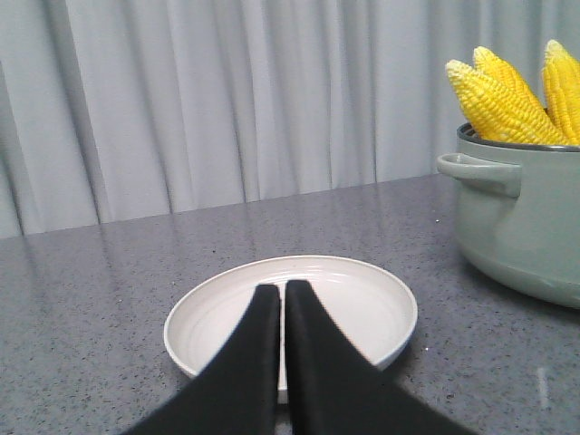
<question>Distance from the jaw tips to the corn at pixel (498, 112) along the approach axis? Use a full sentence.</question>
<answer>Projected onto the approach axis, the distance from the fingertips to the corn at pixel (498, 112) comes to 266mm.</answer>
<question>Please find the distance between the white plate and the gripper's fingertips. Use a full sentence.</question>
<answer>Distance from the claw tips to the white plate is estimated at 284mm.</answer>
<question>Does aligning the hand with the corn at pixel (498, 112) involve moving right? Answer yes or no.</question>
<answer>Yes.</answer>
